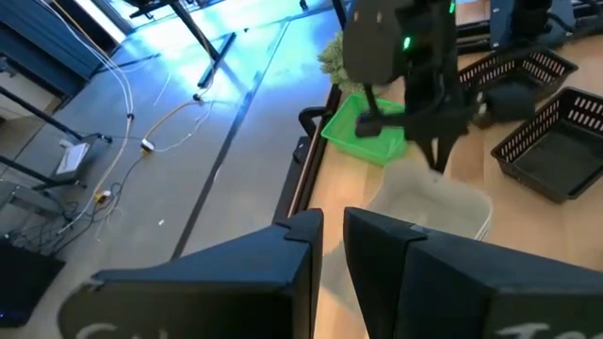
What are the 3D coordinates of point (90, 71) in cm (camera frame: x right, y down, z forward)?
(-246.1, -116.6, 348.4)

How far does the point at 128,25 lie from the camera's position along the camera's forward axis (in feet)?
12.424

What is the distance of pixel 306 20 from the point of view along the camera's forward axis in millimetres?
2533

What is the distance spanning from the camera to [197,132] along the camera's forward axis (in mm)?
2228

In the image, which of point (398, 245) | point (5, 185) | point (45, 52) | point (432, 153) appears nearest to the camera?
point (398, 245)

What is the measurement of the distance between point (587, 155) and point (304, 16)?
2543mm

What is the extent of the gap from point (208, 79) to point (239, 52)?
1.190 ft

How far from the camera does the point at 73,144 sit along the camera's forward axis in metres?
2.589

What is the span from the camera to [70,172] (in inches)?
93.18

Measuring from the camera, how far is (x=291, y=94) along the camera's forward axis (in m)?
2.041

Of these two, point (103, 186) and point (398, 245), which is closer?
point (398, 245)

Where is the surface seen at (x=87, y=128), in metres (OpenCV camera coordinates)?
(-2.157, -0.433, 3.002)

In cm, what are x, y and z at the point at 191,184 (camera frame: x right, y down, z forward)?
(-71.3, 7.6, 193.4)

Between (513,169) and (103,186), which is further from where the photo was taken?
(103,186)

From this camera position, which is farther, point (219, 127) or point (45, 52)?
point (45, 52)

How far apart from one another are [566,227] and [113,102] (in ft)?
11.899

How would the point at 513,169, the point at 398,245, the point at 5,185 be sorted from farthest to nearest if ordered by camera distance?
the point at 5,185, the point at 513,169, the point at 398,245

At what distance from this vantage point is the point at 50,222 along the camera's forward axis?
2.228 metres

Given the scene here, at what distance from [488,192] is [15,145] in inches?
167.72

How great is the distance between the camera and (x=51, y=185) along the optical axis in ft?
7.929

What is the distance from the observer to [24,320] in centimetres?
185.3

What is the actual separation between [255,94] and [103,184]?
4.512ft

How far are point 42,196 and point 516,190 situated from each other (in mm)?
2858
